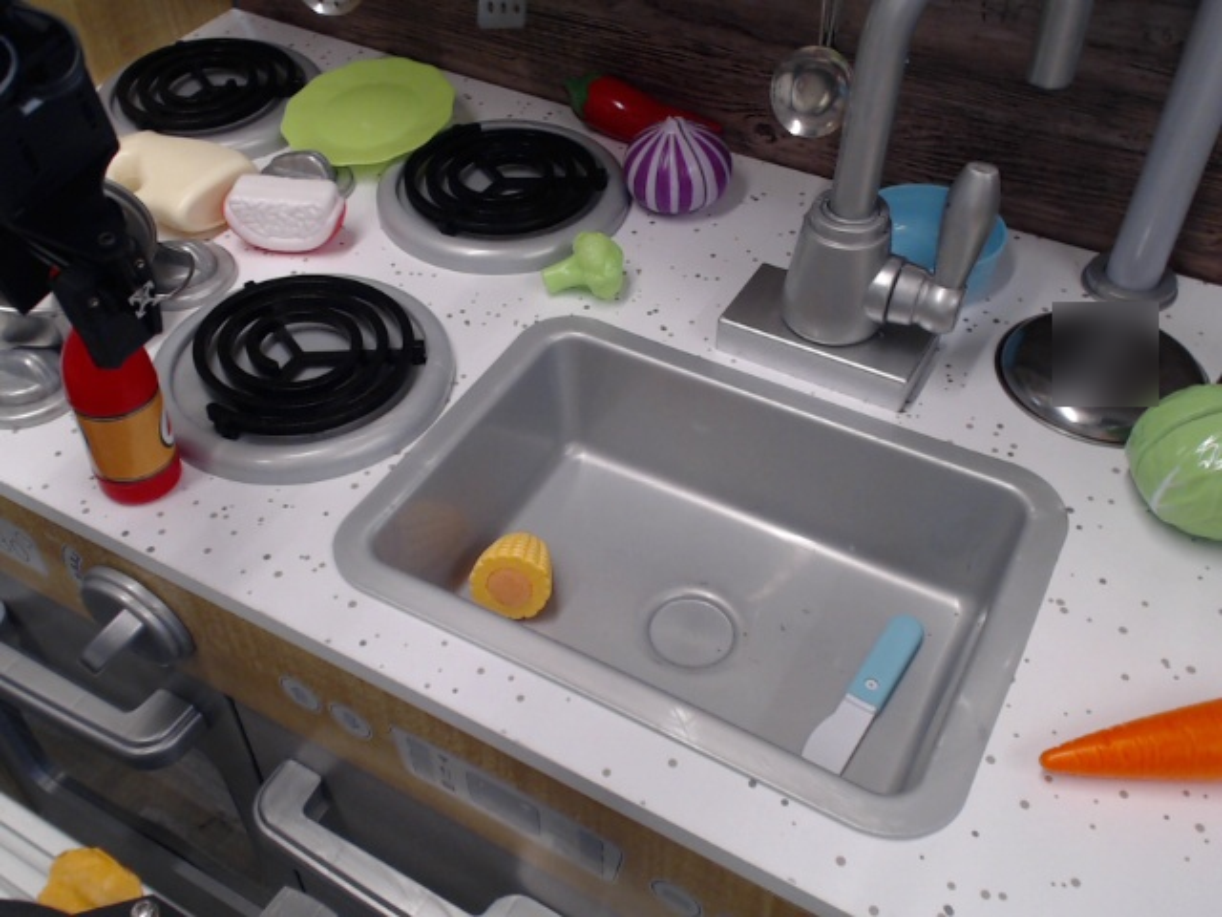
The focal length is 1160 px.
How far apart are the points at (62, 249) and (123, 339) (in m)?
0.04
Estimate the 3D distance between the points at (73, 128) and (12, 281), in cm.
8.1
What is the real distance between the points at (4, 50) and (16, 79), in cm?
1.1
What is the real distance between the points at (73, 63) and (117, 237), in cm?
5.4
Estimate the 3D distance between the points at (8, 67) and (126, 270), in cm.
6.6
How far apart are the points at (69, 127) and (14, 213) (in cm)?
3.2
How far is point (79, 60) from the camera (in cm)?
35.8
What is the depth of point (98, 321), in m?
0.39
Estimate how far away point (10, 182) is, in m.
0.36
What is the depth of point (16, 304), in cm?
42.7
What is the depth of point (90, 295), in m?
0.38
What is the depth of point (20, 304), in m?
0.43
